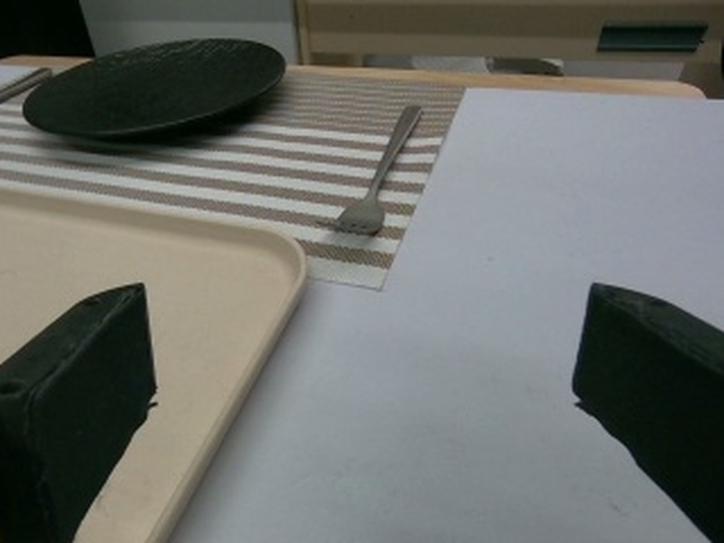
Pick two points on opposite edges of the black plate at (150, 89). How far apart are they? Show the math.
Real size ≈ 20.0 cm
Edge pixels: (26, 116), (283, 61)
Size in pixels = √((283 - 26)² + (116 - 61)²) = 263 px
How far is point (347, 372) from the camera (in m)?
0.188
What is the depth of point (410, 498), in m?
0.149
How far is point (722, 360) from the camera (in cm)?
6.8
